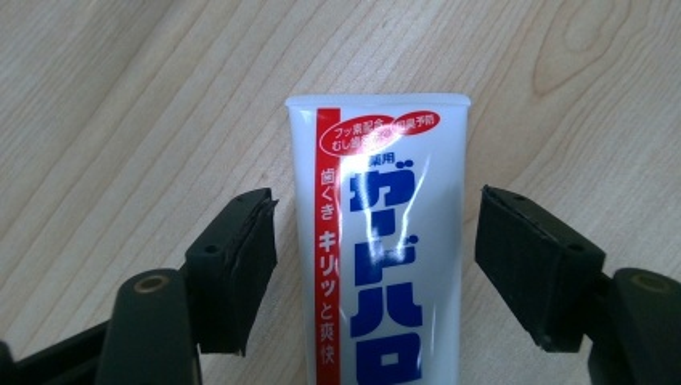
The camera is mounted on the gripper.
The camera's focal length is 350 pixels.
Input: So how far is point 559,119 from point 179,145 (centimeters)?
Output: approx 13.7 centimeters
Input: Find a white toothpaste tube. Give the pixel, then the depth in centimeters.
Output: 383,241, 10.4 centimeters
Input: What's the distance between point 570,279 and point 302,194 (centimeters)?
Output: approx 7.2 centimeters
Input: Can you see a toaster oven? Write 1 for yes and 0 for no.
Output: 0
